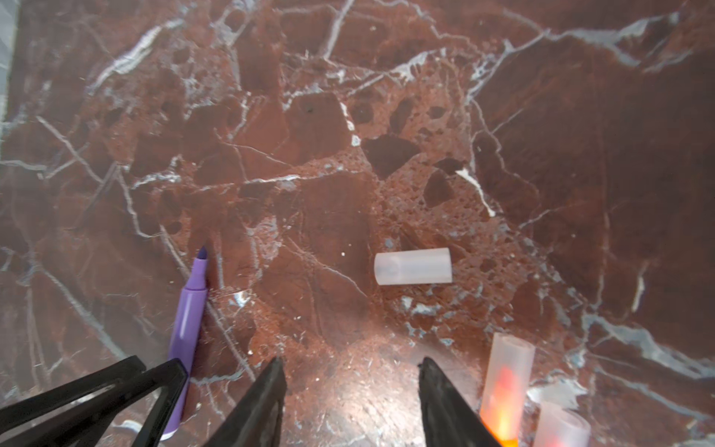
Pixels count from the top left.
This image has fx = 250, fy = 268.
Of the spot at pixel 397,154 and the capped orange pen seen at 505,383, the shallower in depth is the capped orange pen seen at 505,383.
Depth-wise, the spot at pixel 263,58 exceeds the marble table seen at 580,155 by 6.2 centimetres.
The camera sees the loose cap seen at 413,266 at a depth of 12.2 centimetres.
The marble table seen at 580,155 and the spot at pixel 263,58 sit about 19.1 centimetres from each other.
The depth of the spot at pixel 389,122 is 14.2 centimetres.
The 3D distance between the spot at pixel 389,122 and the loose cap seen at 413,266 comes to 7.6 centimetres.
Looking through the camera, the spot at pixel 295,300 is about 15.5 centimetres away.
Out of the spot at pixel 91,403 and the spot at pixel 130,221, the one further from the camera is the spot at pixel 130,221.
